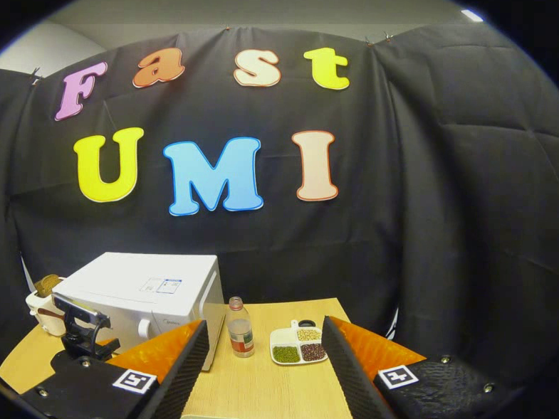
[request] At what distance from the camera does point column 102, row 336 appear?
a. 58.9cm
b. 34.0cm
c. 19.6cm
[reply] b.
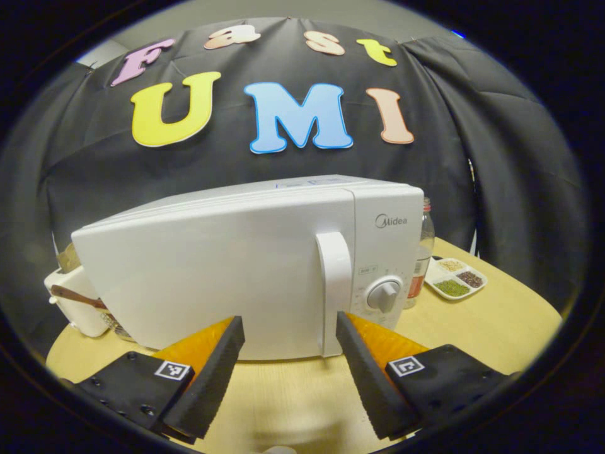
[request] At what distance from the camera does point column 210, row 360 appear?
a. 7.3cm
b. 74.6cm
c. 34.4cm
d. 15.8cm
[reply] a.
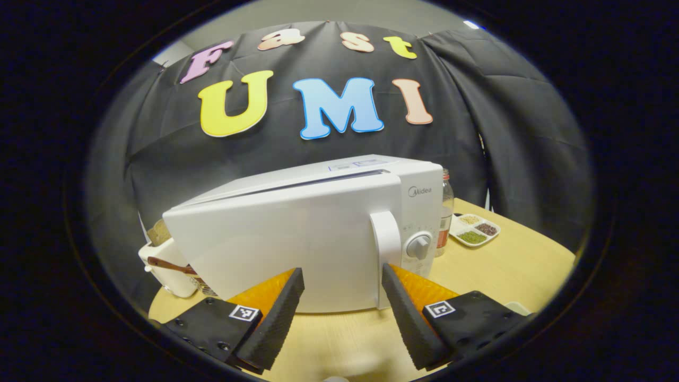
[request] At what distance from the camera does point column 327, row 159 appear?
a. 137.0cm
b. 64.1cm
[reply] b.
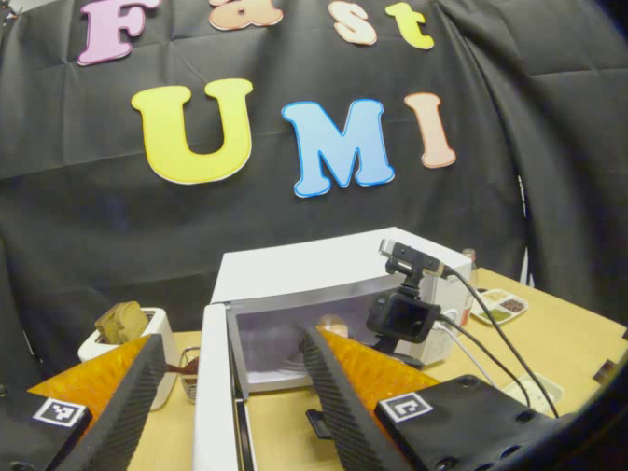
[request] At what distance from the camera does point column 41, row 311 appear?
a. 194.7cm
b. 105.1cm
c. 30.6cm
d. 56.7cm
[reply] d.
